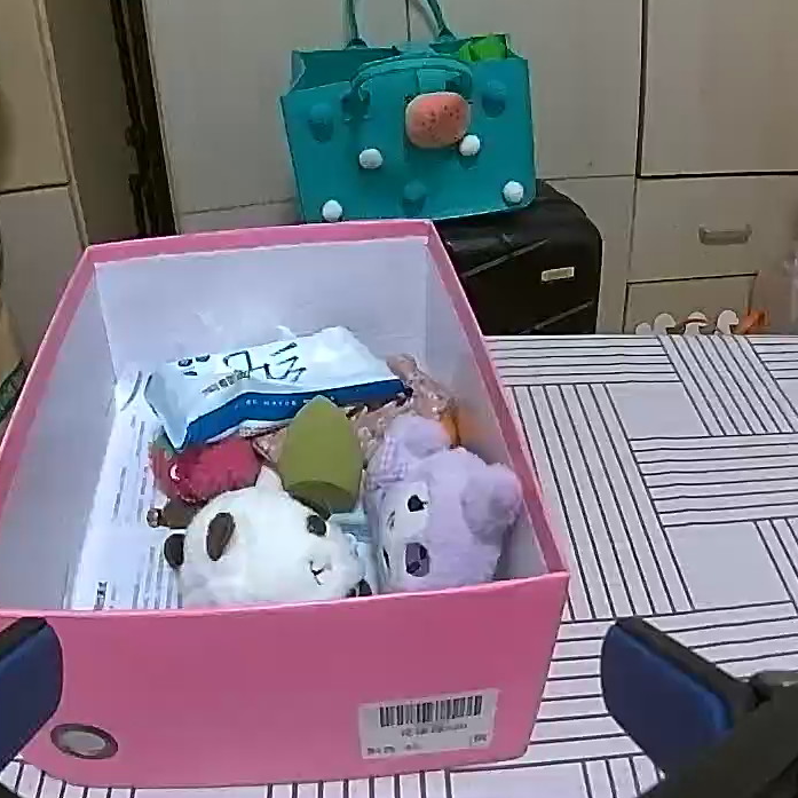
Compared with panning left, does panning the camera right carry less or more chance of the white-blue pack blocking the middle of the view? Less
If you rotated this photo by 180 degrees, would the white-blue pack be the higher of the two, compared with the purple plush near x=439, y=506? No
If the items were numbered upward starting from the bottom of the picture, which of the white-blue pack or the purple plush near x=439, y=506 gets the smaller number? The purple plush
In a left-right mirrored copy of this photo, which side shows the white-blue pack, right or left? Right
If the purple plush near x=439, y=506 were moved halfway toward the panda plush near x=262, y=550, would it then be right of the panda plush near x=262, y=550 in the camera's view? Yes
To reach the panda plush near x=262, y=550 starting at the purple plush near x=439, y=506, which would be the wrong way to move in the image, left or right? Right
